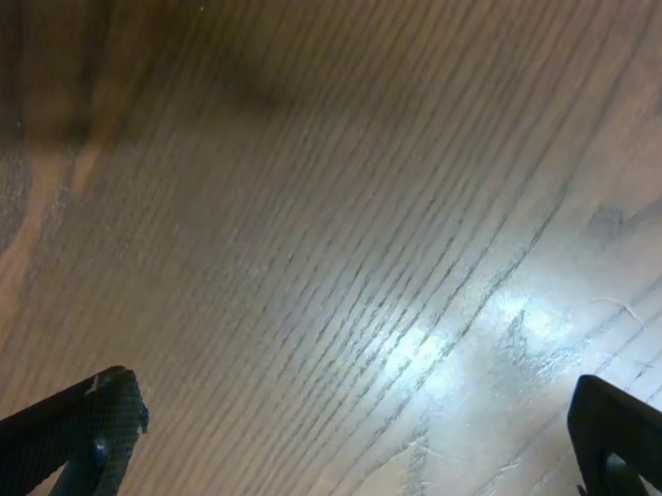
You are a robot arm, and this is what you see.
How much distance separates the camera from the spot at (x=527, y=374)?
a. 412 mm
b. 819 mm
c. 207 mm
d. 104 mm
Answer: c
Tell me how far into the scene the spot at (x=549, y=269) sits, measured from the camera.
a. 192 mm
b. 369 mm
c. 100 mm
d. 710 mm
Answer: a
Check if the spot at (x=366, y=347) is closer to camera than the spot at (x=359, y=102).
a. Yes
b. No
Answer: b
closer one? the spot at (x=206, y=447) / the spot at (x=71, y=50)
a. the spot at (x=71, y=50)
b. the spot at (x=206, y=447)
Answer: a
Range to the spot at (x=174, y=207)?
a. 172 mm
b. 99 mm
Answer: a
Report the point-to-point distance between the spot at (x=549, y=269) and the spot at (x=71, y=50).
a. 133 mm
b. 203 mm
Answer: b
